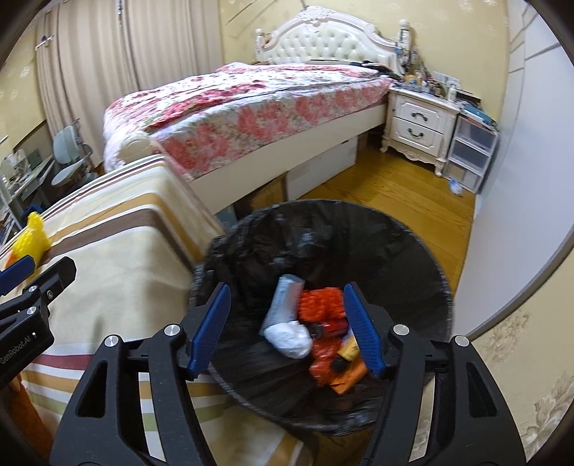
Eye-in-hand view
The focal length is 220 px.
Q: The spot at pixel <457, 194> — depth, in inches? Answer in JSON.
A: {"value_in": 48}
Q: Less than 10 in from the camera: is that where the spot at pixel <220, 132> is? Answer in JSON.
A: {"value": false}
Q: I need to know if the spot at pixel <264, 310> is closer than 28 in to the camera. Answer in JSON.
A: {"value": true}
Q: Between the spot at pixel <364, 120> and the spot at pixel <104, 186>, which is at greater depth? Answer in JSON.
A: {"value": "spot at pixel <364, 120>"}
